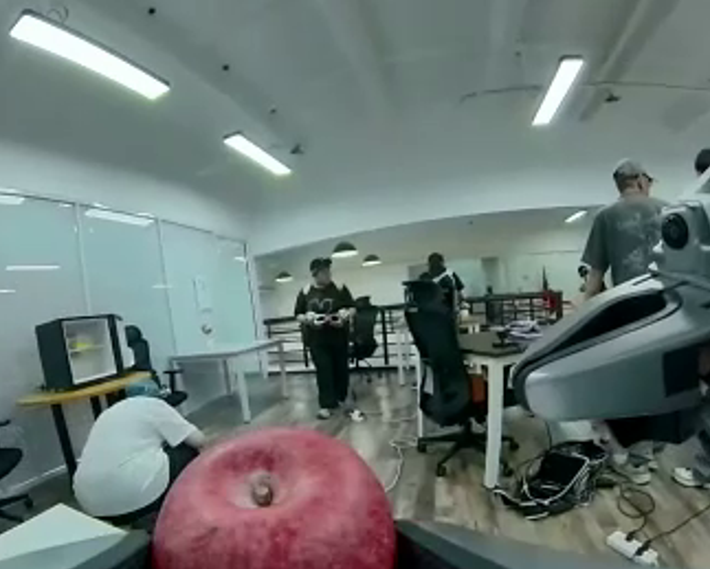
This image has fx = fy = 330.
- the spot at column 460, row 135 depth (from camera) (feet): 15.3
- the spot at column 34, row 242 z-depth (feet): 6.1
- lens-to-spot at column 23, row 130 distance (feet): 6.1
- farther item, the spot at column 458, row 392 vs the spot at column 119, row 91: spot at column 119, row 91
